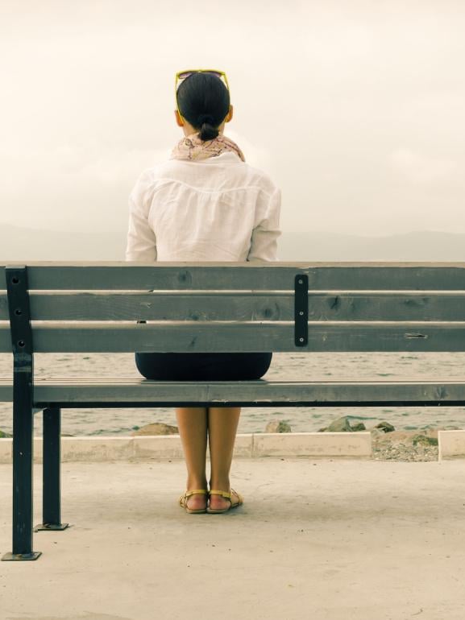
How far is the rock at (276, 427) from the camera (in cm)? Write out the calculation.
Edges: (264, 427), (291, 427)
True size ≈ 36.5 cm
Apparent size = 291 - 264 = 27 px
Focal length ≈ 1000 px
Distance from the camera = focal length · true size / apparent size = 1000 · 36.5 / 27 = 1351.9 cm
